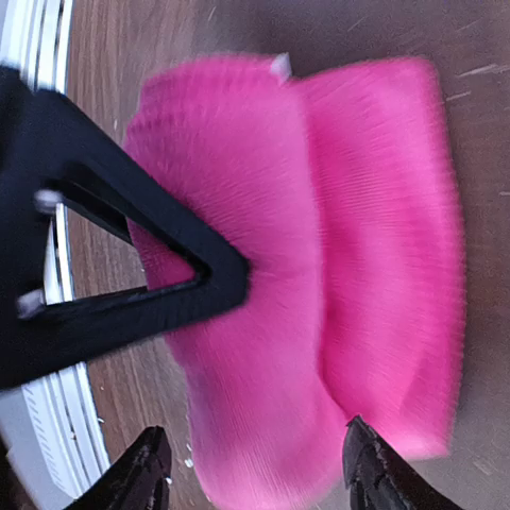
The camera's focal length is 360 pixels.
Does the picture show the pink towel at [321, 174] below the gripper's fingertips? no
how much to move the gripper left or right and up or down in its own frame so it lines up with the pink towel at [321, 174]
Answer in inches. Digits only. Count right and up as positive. 0.9, 2.4
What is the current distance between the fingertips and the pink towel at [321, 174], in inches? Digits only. 3.7
